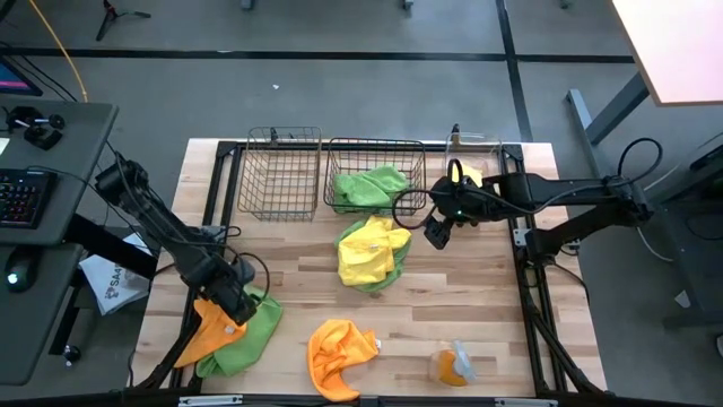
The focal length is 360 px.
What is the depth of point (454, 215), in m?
0.759
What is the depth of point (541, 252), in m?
0.890
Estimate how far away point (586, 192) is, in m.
0.637
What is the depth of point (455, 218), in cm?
76.3
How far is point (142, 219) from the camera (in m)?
0.682
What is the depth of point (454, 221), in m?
0.773
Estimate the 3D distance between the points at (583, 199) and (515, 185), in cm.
12.4
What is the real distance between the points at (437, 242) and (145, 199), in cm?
58.3
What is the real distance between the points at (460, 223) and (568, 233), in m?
0.267
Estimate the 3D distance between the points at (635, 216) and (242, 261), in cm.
84.0
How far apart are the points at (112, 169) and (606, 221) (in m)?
1.005
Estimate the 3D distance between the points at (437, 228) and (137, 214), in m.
0.589
